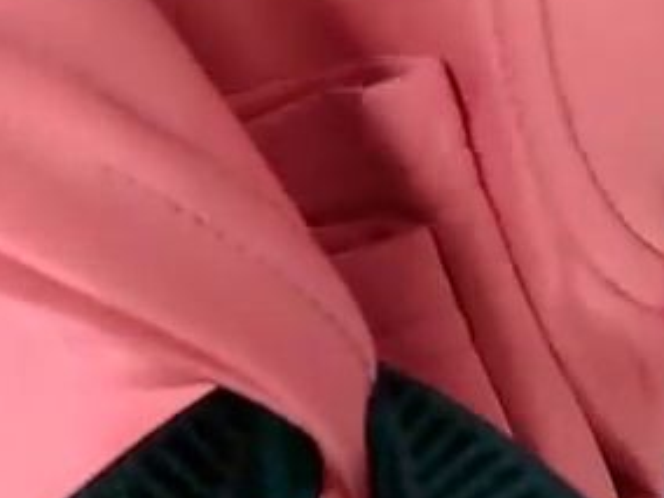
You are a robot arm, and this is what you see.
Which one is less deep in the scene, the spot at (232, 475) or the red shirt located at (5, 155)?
spot at (232, 475)
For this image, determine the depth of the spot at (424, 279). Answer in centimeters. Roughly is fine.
16
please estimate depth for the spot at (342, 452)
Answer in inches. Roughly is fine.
5
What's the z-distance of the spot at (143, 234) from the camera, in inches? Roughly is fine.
5
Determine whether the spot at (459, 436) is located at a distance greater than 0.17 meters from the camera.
no
